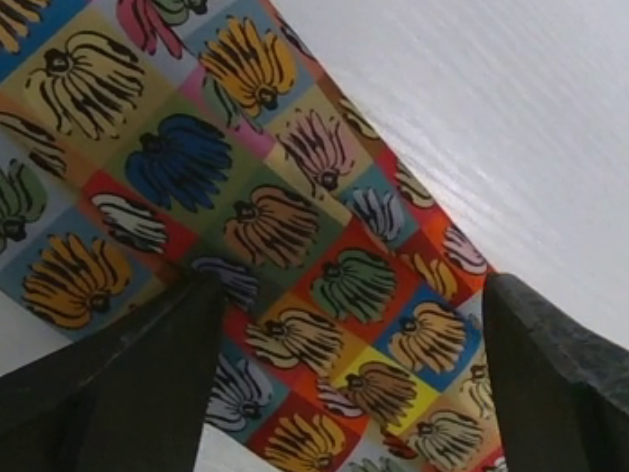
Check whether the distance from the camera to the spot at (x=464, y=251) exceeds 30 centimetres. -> no
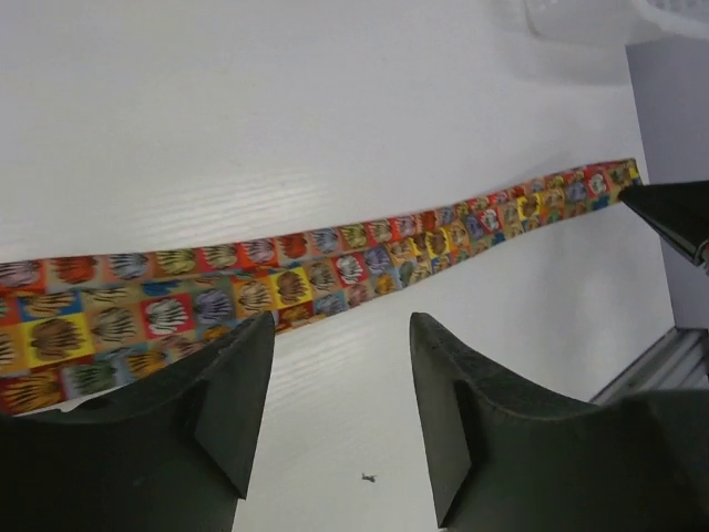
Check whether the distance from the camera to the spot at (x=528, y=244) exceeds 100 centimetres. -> no
